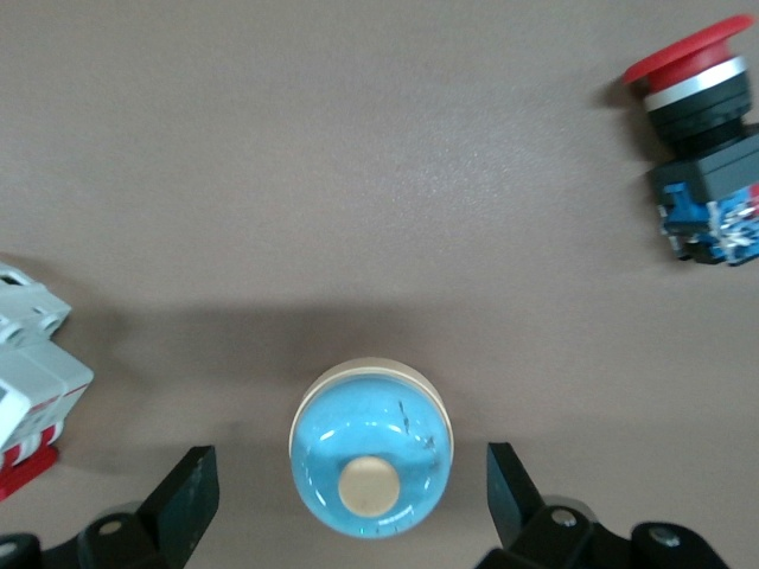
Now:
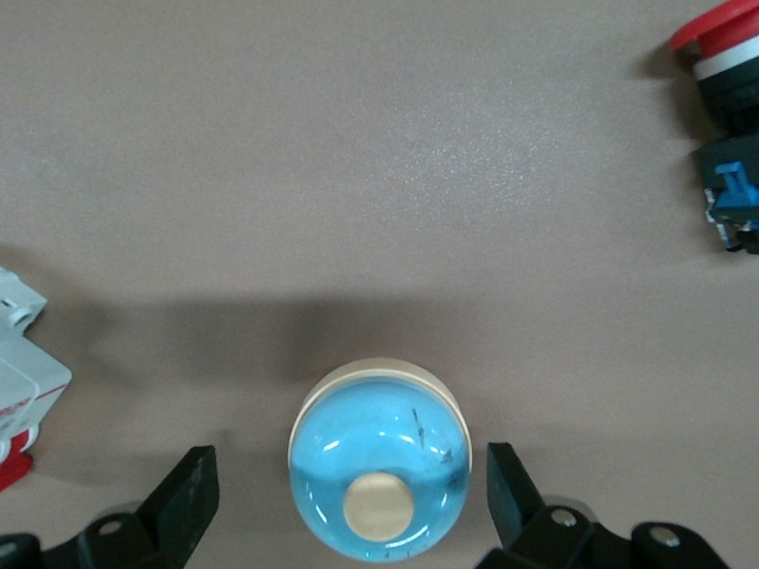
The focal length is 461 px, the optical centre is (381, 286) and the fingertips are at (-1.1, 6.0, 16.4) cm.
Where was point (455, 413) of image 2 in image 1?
[438, 405]
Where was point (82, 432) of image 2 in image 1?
[103, 426]
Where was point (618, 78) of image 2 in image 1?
[580, 108]
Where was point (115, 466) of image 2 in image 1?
[133, 457]
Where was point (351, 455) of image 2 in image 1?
[345, 443]
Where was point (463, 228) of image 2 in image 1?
[444, 241]
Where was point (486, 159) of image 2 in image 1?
[464, 179]
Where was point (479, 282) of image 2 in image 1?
[459, 289]
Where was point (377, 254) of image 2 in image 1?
[368, 264]
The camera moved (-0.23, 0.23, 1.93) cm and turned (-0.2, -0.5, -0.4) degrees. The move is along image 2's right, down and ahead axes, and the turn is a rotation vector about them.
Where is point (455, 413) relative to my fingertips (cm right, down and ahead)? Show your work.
Same point in image 1: (438, 405)
Lens distortion: small
Corrected for the turn = (438, 405) rotated by (0.2, 0.5, 0.4) degrees = (441, 404)
Parallax in x = 441 - 455 = -14 px
Pixels from centre = 441 - 381 = 60 px
Depth = (focal length * move right - pixels from centre * move ahead) / parallax = (461 * (-0.23) - 60 * 1.93) / (-14) = (-106.03 - 115.8) / (-14) = -221.83 / (-14) = 15.8 cm
Right of the camera = (x - centre x) * depth / focal length = (455 - 381) * 15.8 / 461 = 2.5 cm
Down from the camera = (y - centre y) * depth / focal length = (413 - 286) * 15.8 / 461 = 4.4 cm
From the fingertips = (right, down, depth) - fingertips = (2.5, 4.4, 15.8) - (-1.1, 6.0, 16.4) = (3.6, -1.6, -0.6) cm
Would closing now pinch that exact spot? maybe
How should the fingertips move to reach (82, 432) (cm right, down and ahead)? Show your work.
Same point in image 1: (103, 426)
Lens distortion: small
Corrected for the turn = (103, 426) rotated by (0.2, 0.5, 0.4) degrees = (108, 422)
Parallax in x = 108 - 82 = 26 px
Pixels from centre = 108 - 381 = -273 px
Depth = (focal length * move right - pixels from centre * move ahead) / parallax = (461 * (-0.23) - (-273) * 1.93) / 26 = (-106.03 - (-526.89)) / 26 = 420.86 / 26 = 16.2 cm
Right of the camera ≈ -10.7 cm
Down from the camera ≈ 5.2 cm
From the fingertips = (right, down, depth) - fingertips = (-10.7, 5.2, 16.2) - (-1.1, 6.0, 16.4) = (-9.6, -0.8, -0.2) cm
Would closing now pinch that exact spot? no
